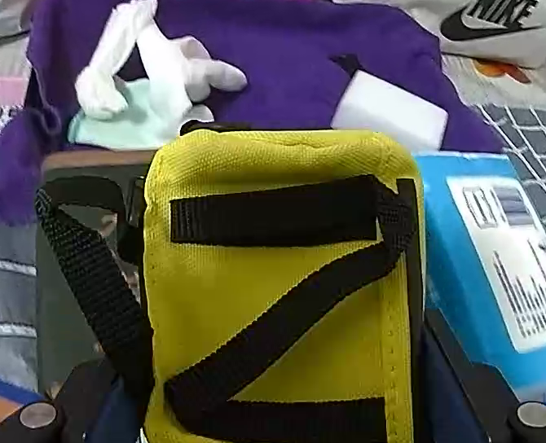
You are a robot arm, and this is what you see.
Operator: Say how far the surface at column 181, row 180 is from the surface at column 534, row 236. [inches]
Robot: 9.9
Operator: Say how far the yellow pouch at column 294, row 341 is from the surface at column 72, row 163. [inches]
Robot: 7.1
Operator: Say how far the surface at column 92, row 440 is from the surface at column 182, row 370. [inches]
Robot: 1.2
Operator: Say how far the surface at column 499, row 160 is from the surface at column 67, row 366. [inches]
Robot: 11.4
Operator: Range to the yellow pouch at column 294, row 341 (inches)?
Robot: 3.7
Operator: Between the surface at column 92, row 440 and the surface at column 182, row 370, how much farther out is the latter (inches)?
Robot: 1.1
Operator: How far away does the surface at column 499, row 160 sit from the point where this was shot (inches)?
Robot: 12.4
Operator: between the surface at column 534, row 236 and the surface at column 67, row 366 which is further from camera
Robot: surface at column 534, row 236
